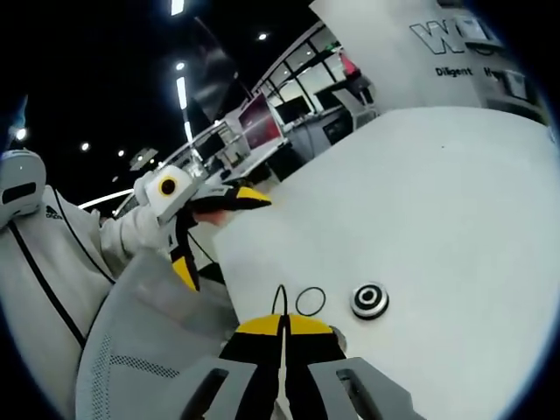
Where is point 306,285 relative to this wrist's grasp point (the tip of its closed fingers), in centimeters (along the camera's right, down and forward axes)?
(3.1, 2.8, 12.5)

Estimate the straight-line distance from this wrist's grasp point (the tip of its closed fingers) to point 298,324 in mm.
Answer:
42

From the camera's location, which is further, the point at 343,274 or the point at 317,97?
the point at 317,97

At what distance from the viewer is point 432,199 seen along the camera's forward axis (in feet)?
0.76

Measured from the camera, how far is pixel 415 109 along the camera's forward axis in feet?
2.10

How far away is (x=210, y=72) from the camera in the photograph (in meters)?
0.51

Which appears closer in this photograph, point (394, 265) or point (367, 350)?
point (367, 350)

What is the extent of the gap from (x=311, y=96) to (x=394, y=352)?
4.20m

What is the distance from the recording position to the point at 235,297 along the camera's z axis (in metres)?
0.30

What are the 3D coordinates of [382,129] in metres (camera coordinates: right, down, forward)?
(0.417, -0.388, 0.613)

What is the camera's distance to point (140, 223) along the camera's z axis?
28.7cm

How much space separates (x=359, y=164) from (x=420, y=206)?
0.888 feet

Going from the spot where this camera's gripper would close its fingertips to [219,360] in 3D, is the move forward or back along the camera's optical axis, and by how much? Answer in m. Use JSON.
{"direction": "back", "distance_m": 0.075}

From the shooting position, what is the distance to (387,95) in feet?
5.15

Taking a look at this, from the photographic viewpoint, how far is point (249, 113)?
29.96 inches

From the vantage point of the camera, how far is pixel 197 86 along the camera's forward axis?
2.208 feet

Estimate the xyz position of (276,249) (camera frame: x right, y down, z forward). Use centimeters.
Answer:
(-1.2, 5.4, 35.9)

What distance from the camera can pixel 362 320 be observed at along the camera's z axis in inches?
6.60

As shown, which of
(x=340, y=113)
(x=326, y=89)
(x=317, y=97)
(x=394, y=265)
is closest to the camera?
(x=394, y=265)

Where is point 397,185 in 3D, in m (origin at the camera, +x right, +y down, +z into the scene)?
(0.225, -0.071, 0.306)

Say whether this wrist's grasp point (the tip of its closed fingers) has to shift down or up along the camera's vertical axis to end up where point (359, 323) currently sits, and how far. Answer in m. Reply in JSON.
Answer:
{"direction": "down", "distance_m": 0.048}

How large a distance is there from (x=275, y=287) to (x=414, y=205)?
0.871 feet

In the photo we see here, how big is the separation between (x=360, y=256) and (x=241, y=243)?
0.30 metres

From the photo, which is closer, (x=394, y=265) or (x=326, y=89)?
(x=394, y=265)

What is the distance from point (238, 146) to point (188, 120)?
1.51 meters

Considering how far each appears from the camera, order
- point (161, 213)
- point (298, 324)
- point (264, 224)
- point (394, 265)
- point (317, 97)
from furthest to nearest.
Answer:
point (317, 97) > point (264, 224) > point (161, 213) > point (394, 265) > point (298, 324)

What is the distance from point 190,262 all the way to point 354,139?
72.7 cm
